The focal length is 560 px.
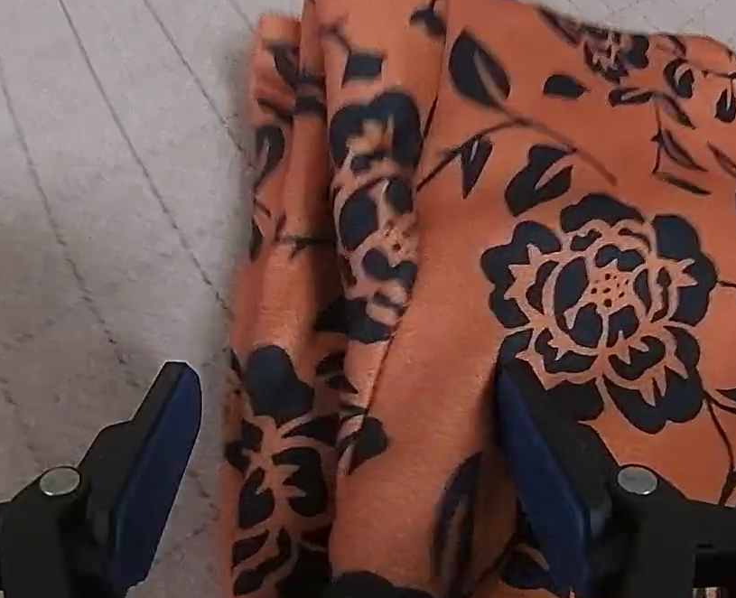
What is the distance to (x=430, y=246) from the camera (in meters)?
0.13

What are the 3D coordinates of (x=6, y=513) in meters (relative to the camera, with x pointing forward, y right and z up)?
(0.066, -0.053, -0.034)

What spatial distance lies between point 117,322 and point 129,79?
9.5 cm

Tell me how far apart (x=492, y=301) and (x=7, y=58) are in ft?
0.65

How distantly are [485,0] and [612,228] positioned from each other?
9.2 centimetres

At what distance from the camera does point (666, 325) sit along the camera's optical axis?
0.472 ft

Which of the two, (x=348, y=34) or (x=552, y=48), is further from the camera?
(x=552, y=48)

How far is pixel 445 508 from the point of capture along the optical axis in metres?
0.10

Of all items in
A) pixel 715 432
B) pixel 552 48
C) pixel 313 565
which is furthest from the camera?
pixel 552 48

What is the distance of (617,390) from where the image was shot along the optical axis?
133 mm

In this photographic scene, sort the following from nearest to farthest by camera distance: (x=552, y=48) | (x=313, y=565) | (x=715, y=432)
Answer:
(x=313, y=565) < (x=715, y=432) < (x=552, y=48)

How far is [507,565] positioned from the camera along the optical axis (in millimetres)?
101

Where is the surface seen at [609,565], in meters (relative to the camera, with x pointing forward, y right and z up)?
(0.070, 0.035, -0.040)

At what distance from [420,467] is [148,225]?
0.362 ft

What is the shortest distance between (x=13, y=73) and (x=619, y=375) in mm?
228

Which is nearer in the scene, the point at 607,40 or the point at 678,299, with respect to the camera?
the point at 678,299

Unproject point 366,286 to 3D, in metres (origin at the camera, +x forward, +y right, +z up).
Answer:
(0.123, 0.000, 0.003)

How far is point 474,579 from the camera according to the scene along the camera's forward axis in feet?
0.33

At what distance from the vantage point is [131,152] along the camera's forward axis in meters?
0.17

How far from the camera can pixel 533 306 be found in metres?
0.13

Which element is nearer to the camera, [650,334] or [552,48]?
[650,334]

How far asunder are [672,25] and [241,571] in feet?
1.40

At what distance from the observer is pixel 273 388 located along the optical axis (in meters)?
0.12
